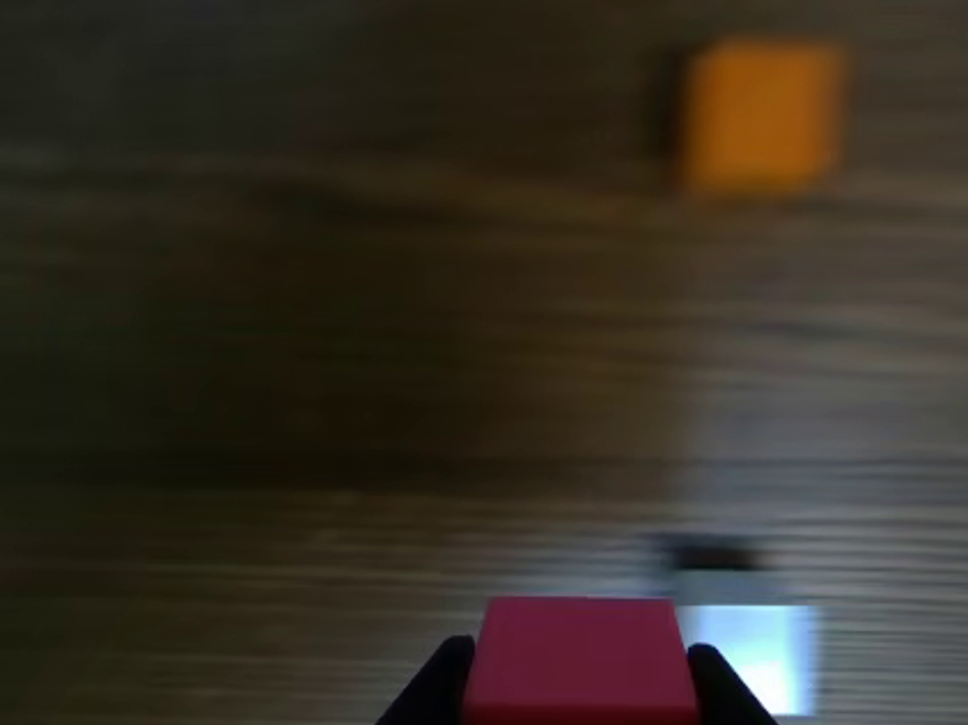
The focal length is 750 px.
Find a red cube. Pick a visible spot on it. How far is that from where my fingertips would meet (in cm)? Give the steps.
Where the fingertips would meet: pixel (572, 690), depth ≈ 9.6 cm
Red cube: pixel (579, 691), depth ≈ 8.4 cm
Ahead = object depth - fingertip depth = 8.4 - 9.6 = -1.2 cm
Right of the fingertips ≈ 0.1 cm
Down from the fingertips ≈ -0.4 cm
Distance = √(ahead² + right² + down²) = √((-1.2)² + 0.1² + (-0.4)²) = 1.3 cm
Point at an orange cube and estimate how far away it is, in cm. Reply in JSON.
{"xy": [767, 83], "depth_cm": 15.6}
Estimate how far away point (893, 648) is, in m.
0.191
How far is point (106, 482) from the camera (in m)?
0.184
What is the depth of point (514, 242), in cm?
18.2
